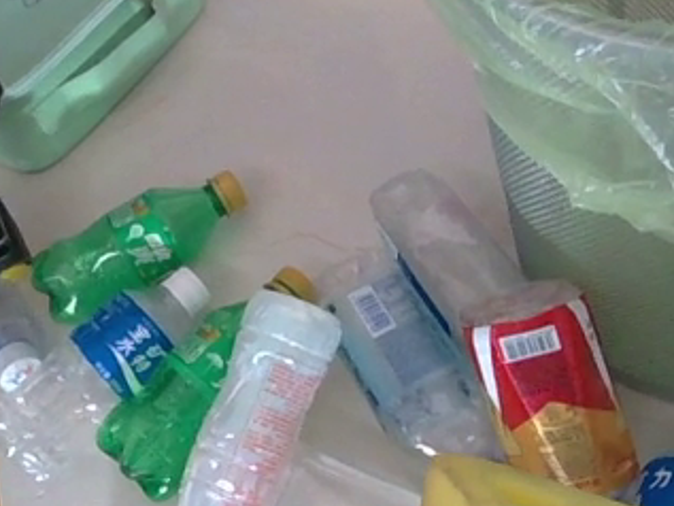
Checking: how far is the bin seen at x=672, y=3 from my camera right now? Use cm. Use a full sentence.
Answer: The distance between the lens and the bin seen at x=672, y=3 is 49.4 cm.
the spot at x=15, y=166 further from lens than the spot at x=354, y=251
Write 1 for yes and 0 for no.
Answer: 1
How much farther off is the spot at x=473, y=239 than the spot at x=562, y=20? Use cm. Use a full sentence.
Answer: How much farther the spot at x=473, y=239 is than the spot at x=562, y=20 from the camera: 24.7 cm.
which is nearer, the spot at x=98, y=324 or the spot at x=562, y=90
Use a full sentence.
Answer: In the comparison between the spot at x=98, y=324 and the spot at x=562, y=90, the closer to the camera is the spot at x=562, y=90.
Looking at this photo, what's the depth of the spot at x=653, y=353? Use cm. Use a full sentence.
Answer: The z-distance from the camera to the spot at x=653, y=353 is 44.7 cm.
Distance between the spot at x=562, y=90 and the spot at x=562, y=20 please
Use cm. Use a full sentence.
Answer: The actual distance between the spot at x=562, y=90 and the spot at x=562, y=20 is close to 2.7 cm.
